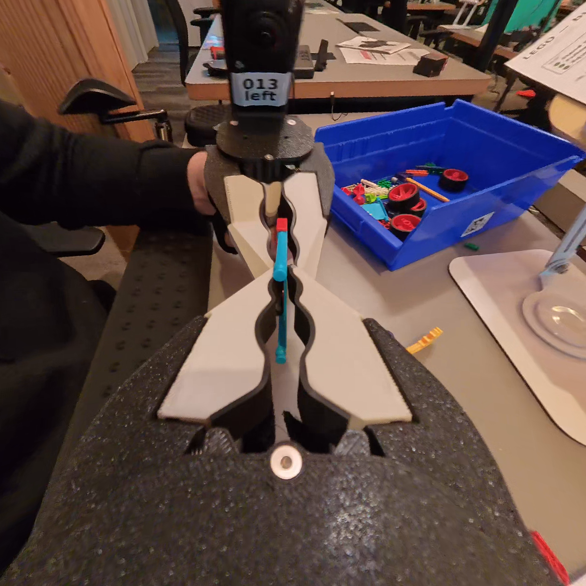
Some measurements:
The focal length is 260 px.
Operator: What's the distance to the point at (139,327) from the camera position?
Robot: 258 mm.
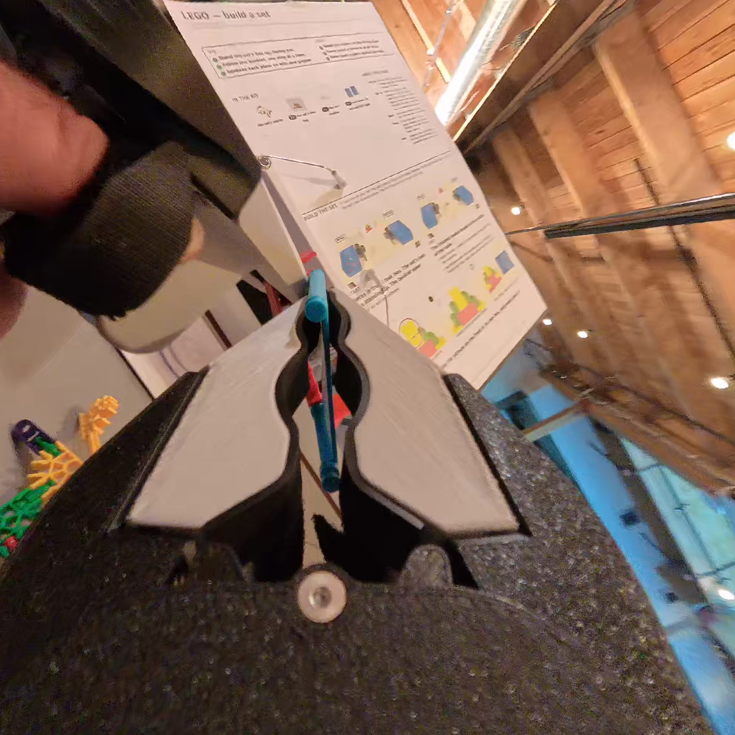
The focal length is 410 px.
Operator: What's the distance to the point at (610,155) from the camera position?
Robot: 3985 mm.
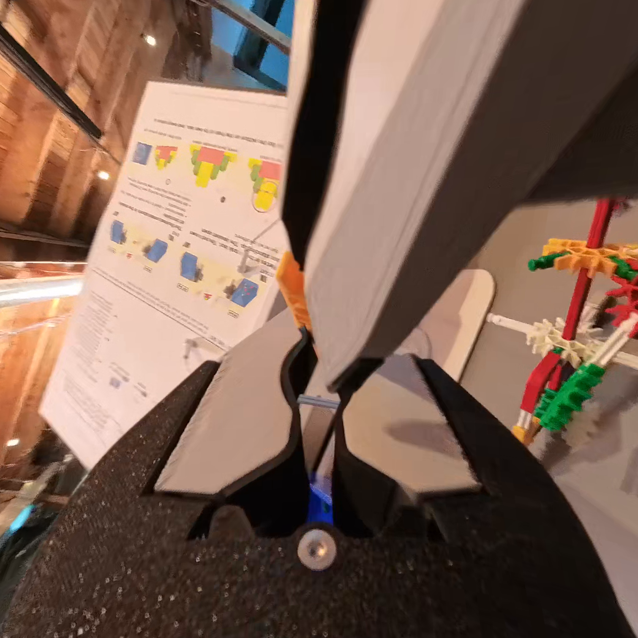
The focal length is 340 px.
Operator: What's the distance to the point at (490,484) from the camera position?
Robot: 62 mm.
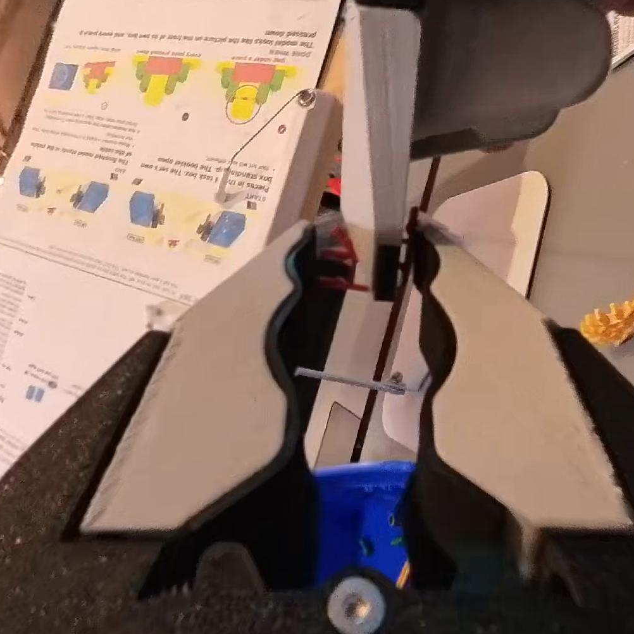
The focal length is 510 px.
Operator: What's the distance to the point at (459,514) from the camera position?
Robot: 71 mm.
